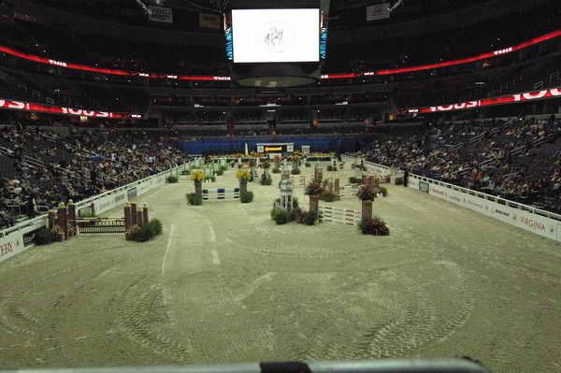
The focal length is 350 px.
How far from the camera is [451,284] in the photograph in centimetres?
1093

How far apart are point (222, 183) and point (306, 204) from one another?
14037mm

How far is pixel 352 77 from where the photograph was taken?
70.2 metres

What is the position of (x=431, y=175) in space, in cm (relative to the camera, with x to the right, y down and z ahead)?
(1411, -105, 3291)

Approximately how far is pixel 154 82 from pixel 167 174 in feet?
110

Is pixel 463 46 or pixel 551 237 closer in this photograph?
pixel 551 237

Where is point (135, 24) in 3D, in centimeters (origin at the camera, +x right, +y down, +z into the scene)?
(-2469, -2747, 5978)

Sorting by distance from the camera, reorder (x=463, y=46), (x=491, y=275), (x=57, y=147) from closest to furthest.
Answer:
(x=491, y=275)
(x=57, y=147)
(x=463, y=46)

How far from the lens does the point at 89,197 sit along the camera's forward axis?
22750 millimetres

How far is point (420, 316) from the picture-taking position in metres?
8.92

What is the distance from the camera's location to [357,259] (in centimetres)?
1328

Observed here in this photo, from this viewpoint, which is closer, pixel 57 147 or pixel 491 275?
pixel 491 275

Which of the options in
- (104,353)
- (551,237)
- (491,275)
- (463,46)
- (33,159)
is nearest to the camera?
(104,353)

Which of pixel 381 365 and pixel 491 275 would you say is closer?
pixel 381 365

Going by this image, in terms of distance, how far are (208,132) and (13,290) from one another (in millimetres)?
66460

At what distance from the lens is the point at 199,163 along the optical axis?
175ft

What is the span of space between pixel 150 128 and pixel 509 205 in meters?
62.2

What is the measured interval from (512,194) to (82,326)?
2238 cm

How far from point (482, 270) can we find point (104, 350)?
1167cm

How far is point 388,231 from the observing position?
1667 cm

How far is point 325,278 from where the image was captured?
454 inches

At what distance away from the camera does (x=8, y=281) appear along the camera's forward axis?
11.4 metres

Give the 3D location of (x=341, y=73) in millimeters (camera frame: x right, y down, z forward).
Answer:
(12394, -22895, 71250)
